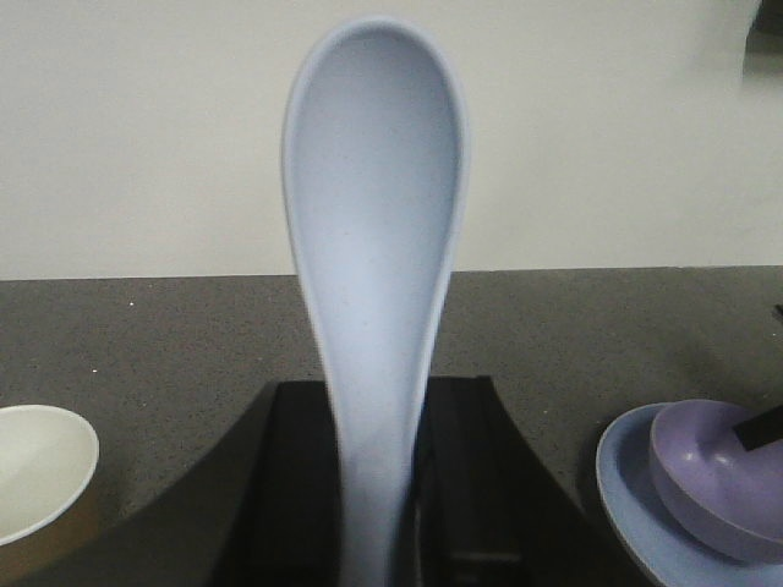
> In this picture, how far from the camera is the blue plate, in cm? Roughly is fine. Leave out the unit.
44
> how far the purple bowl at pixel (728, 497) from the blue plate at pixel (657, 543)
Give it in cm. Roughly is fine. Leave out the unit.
9
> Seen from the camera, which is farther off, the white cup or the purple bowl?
purple bowl
